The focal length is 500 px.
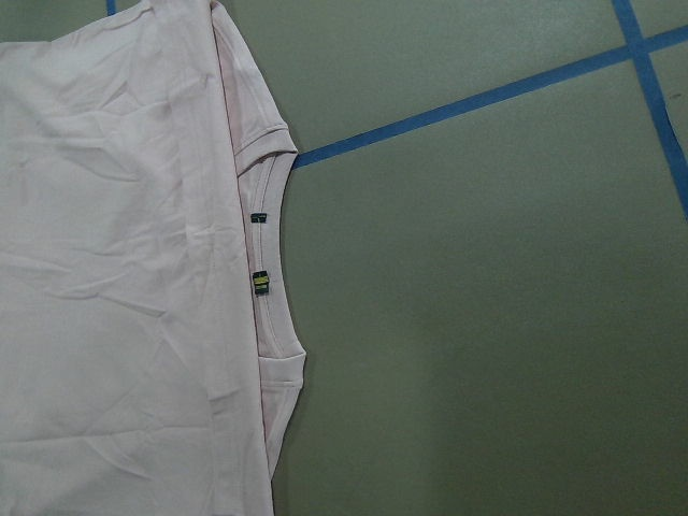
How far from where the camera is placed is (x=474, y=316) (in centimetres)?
32.3

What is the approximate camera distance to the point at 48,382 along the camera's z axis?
1.387 feet

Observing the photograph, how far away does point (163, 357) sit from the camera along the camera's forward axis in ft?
1.28

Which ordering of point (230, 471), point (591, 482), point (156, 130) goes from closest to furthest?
1. point (591, 482)
2. point (230, 471)
3. point (156, 130)

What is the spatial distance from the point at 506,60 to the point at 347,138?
0.12m

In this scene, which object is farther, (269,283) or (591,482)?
(269,283)

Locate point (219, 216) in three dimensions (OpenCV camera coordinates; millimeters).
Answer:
(-99, -31, 393)

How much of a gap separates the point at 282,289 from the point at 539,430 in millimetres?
194

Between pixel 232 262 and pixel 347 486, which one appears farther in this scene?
pixel 232 262

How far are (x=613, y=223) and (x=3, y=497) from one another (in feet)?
1.72

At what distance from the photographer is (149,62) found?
442 millimetres

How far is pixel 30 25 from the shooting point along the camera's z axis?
19.69 inches

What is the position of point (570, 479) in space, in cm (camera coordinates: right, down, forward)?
(13.2, 13.2, 29.2)

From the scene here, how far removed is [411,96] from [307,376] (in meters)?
0.21

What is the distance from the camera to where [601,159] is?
31.3 cm

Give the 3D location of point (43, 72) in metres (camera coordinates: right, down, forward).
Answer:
(-0.295, -0.180, 0.484)

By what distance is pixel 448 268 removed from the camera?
33.3 centimetres

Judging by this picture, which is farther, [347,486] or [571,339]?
[347,486]

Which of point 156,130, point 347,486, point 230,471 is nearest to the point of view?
point 347,486

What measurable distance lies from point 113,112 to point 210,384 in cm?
26.1

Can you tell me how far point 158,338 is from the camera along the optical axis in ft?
1.29

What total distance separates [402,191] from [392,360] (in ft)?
0.39

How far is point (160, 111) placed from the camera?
429 mm
